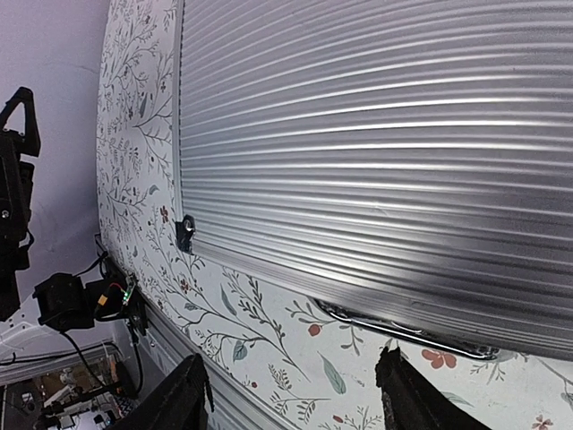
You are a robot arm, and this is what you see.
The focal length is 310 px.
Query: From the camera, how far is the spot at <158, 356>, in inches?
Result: 15.5 inches
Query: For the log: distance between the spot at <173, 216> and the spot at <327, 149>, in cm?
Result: 24.1 centimeters
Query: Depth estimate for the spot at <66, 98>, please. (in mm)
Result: 491 millimeters
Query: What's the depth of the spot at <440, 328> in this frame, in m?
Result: 0.064 meters
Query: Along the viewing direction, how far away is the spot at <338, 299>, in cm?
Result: 8.4 centimeters
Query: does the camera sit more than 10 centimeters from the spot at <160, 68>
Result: yes
